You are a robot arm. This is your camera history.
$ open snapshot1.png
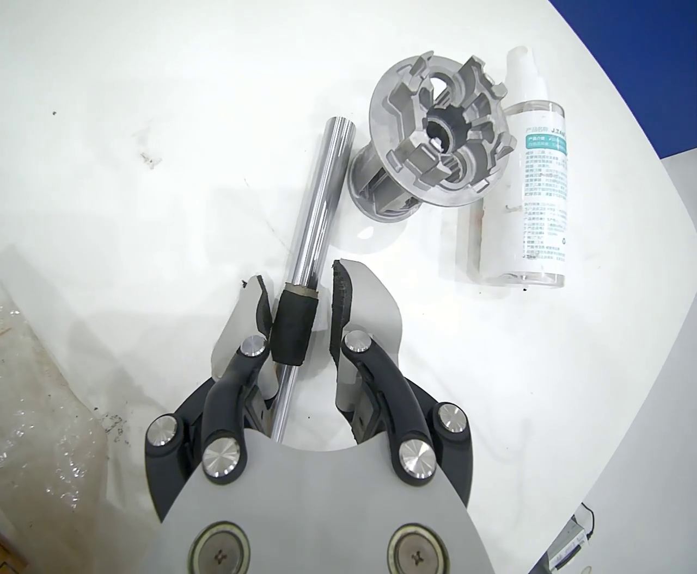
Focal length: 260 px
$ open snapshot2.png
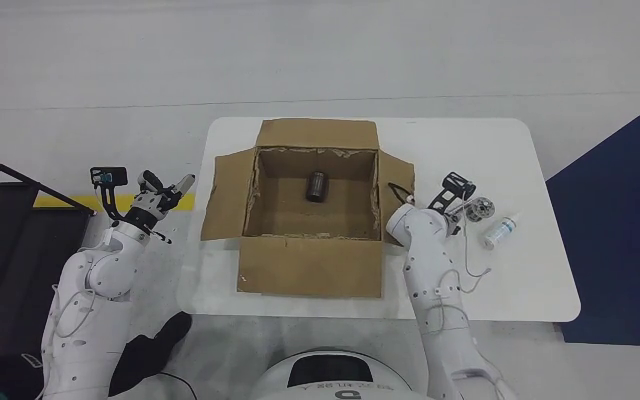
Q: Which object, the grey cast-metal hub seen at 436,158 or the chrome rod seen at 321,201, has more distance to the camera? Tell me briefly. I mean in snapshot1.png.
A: The chrome rod, it's more distant.
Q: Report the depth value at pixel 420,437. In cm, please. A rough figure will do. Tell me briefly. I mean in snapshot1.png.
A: It's about 6 centimeters away.
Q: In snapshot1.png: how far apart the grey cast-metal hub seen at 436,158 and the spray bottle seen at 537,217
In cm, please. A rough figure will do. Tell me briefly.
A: Roughly 7 centimeters in a straight line.
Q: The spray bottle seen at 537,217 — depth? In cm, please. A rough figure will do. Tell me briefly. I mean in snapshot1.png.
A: Depth: 12 centimeters.
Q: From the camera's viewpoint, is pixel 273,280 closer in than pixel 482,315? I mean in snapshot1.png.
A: Yes
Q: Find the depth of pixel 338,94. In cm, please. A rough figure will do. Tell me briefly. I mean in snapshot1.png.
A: It's 14 centimeters away.
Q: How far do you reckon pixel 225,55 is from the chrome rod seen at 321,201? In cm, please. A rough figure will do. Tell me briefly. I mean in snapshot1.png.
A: That's roughly 10 centimeters.
